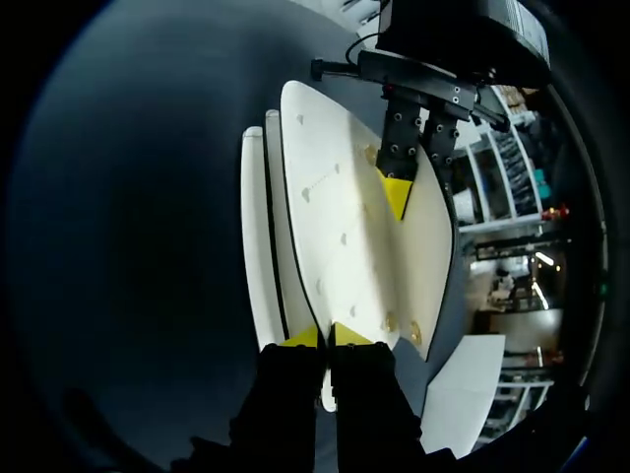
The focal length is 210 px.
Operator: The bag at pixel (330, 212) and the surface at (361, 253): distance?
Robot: 1.5 inches.
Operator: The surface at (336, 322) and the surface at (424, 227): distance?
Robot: 3.1 inches.
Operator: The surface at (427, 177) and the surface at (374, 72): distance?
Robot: 2.8 inches.
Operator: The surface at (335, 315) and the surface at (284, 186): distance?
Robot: 3.0 inches.
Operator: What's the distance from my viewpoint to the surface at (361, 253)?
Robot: 5.6 inches.
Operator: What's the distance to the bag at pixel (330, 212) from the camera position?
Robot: 4.8 inches.
